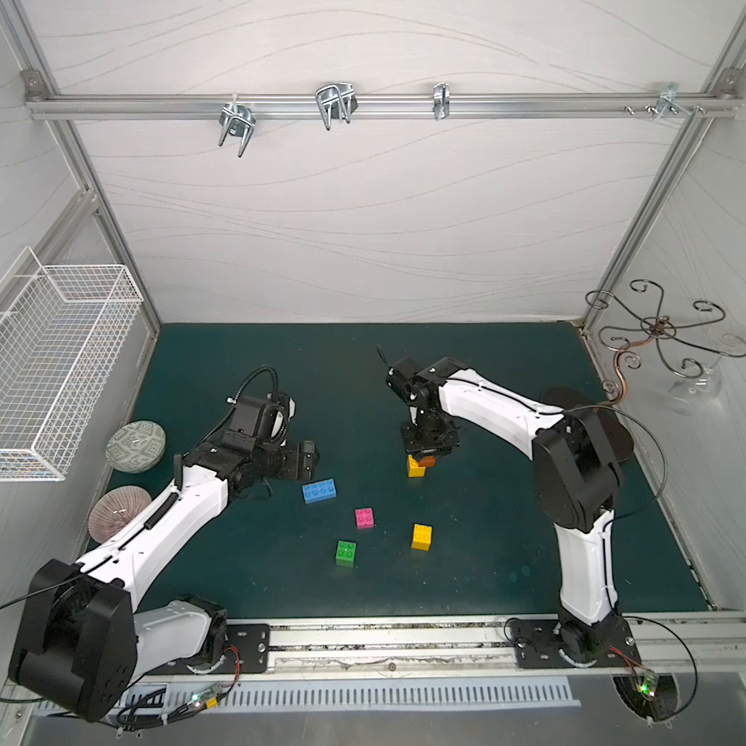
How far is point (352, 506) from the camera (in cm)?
90.8
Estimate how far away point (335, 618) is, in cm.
78.6
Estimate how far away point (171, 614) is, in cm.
58.8
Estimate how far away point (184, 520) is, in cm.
51.2
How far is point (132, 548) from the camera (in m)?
0.461
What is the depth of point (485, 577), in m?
0.826
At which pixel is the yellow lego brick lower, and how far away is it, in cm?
(422, 535), 83.5 cm
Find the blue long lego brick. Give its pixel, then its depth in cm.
(314, 492), 91.6 cm
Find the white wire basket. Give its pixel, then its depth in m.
(9, 395), 0.693 m
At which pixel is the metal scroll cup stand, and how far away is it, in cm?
(631, 339), 81.6 cm
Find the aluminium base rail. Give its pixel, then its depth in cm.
(681, 645), 68.1 cm
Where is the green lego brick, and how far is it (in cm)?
(346, 551), 81.8 cm
